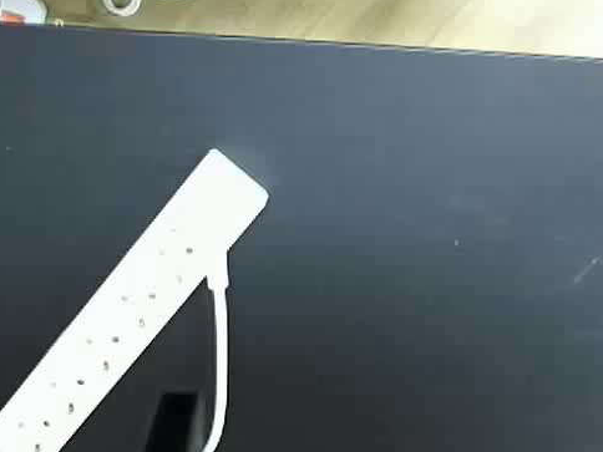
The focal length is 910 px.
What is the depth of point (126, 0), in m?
1.496
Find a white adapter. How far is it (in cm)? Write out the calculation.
Position in the image: (201, 223)
Edge pixels: (68, 325), (125, 371)
Apparent size = sqrt((125 - 68)**2 + (371 - 325)**2) = 73 px
Real size ~ 5.1 cm
Depth = focal length * real size / apparent size = 910 * 5.1 / 73 = 63.6 cm
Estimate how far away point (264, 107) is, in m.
0.606
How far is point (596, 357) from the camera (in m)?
0.653
